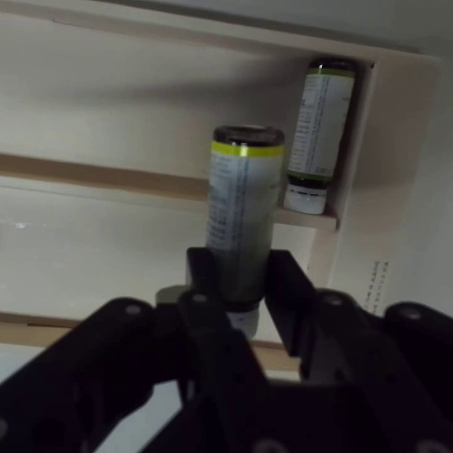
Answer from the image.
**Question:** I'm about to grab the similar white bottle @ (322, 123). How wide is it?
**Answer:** 23mm

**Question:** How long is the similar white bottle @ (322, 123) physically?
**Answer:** 79mm

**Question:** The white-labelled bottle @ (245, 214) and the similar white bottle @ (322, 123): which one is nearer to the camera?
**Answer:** the white-labelled bottle

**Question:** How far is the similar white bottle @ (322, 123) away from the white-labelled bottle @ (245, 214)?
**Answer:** 110mm

